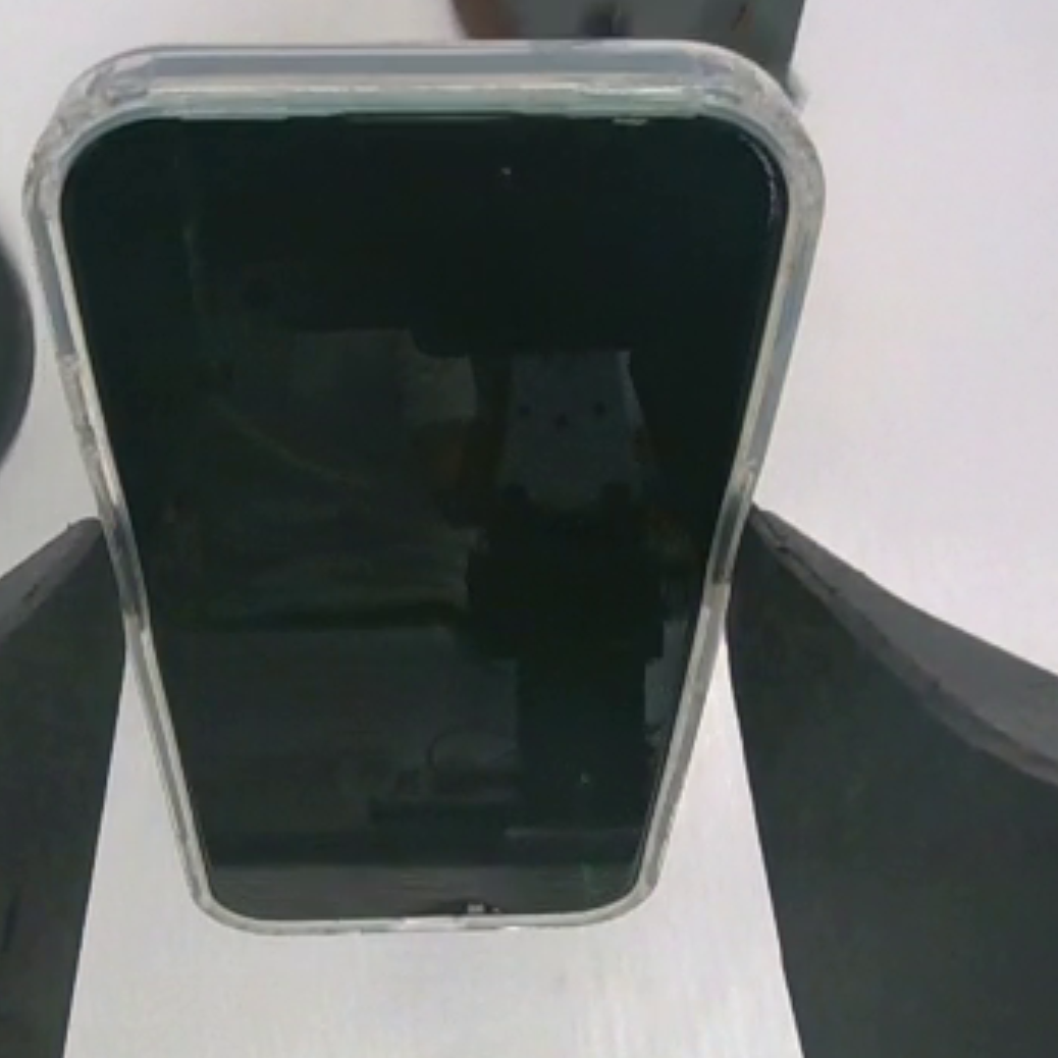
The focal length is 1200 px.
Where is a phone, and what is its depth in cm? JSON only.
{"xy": [426, 325], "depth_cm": 11.8}
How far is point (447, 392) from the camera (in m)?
0.123
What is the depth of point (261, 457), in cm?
12.8
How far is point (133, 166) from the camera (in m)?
0.106
